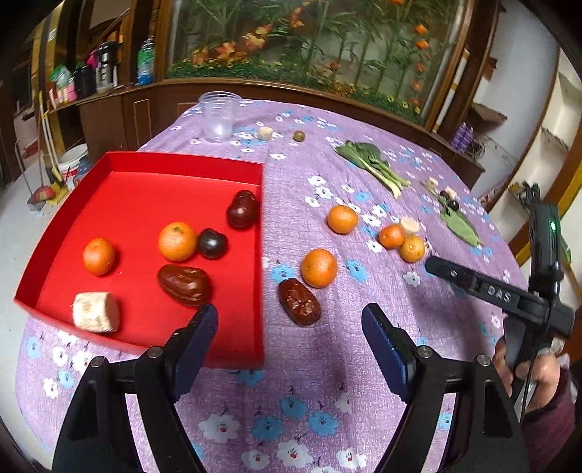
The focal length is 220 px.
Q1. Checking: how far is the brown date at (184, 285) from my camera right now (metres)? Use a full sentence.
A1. In this image, the depth of the brown date at (184, 285) is roughly 0.150 metres.

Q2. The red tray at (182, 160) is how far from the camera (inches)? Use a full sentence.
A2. From the viewpoint of this photo, the red tray at (182, 160) is 9.9 inches away.

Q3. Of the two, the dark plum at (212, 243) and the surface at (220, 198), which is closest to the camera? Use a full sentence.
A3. The nearer to the camera, of the dark plum at (212, 243) and the surface at (220, 198), is the dark plum at (212, 243).

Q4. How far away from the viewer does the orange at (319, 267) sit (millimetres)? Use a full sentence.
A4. From the viewpoint of this photo, the orange at (319, 267) is 190 millimetres away.

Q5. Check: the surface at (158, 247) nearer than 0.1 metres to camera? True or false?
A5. false

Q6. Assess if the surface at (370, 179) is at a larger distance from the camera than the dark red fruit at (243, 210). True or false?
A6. true

